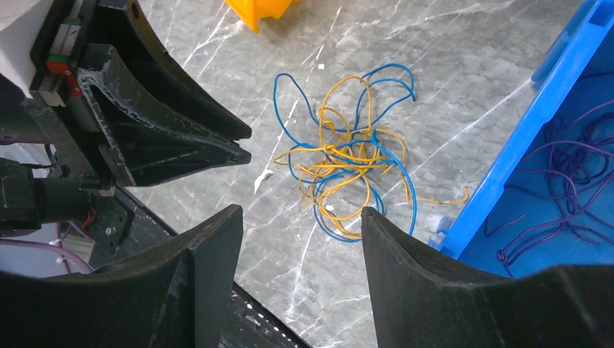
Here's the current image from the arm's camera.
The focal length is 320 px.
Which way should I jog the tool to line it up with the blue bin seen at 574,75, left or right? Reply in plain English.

The blue bin seen at 574,75 is positioned to the gripper's right.

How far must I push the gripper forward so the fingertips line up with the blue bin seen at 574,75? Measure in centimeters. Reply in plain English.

The remaining forward travel before the fingers are even with the blue bin seen at 574,75 is 4.6 centimeters.

